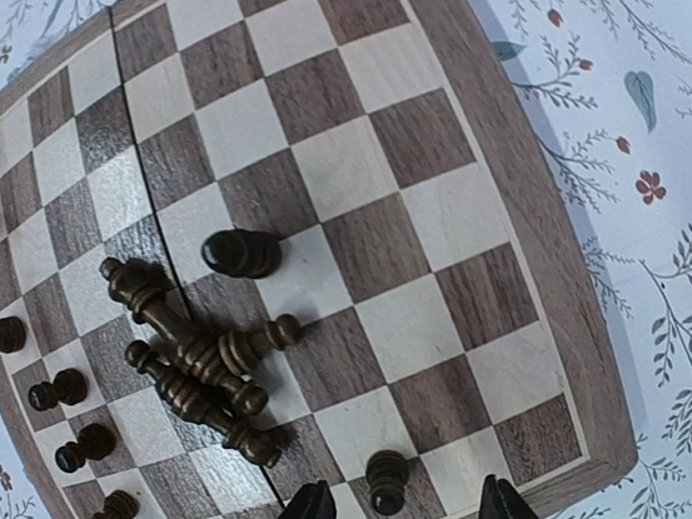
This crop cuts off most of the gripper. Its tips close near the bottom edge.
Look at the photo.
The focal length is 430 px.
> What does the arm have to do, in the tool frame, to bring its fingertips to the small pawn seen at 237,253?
Left by 0.044 m, up by 0.048 m, forward by 0.040 m
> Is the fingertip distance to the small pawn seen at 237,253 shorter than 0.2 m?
Yes
